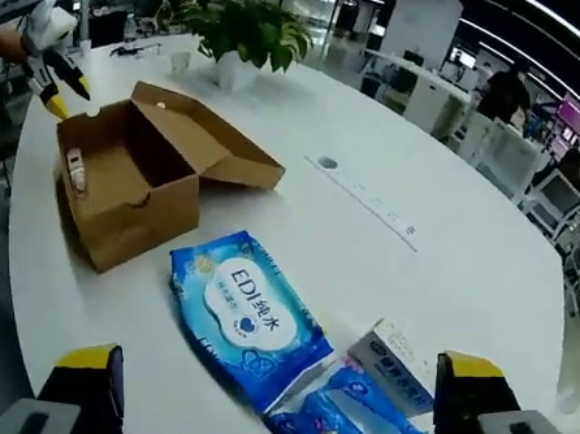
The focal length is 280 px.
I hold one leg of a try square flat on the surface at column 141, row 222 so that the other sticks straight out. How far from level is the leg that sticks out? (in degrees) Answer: Approximately 0 degrees.
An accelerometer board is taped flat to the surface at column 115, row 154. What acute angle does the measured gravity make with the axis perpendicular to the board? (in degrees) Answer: Approximately 2 degrees.
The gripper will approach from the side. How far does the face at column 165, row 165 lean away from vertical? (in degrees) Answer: Approximately 7 degrees.
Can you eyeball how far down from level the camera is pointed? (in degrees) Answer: Approximately 43 degrees.
